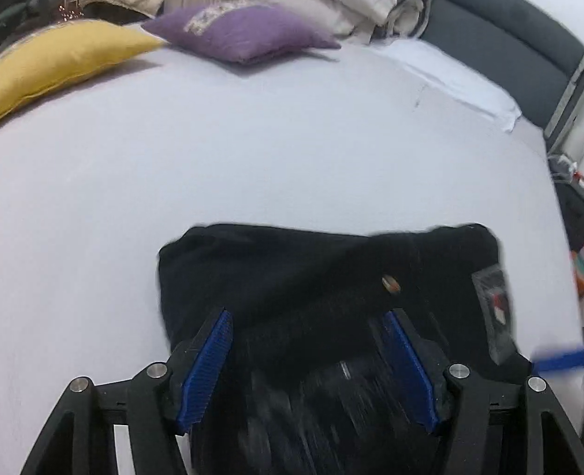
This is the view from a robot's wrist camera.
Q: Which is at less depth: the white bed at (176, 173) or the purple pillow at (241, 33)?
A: Comparing the white bed at (176, 173) and the purple pillow at (241, 33), the smaller distance from the camera belongs to the white bed.
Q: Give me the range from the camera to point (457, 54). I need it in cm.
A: The range from the camera to point (457, 54) is 109.1 centimeters.
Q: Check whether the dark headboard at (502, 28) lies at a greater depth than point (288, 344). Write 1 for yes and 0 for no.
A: 1
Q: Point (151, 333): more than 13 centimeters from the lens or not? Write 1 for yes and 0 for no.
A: 1
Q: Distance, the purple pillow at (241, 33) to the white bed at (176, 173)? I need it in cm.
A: Measured in 3D, the distance from the purple pillow at (241, 33) to the white bed at (176, 173) is 39.3 centimeters.
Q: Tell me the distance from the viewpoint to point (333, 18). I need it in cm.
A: From the lens, point (333, 18) is about 98.4 centimeters away.
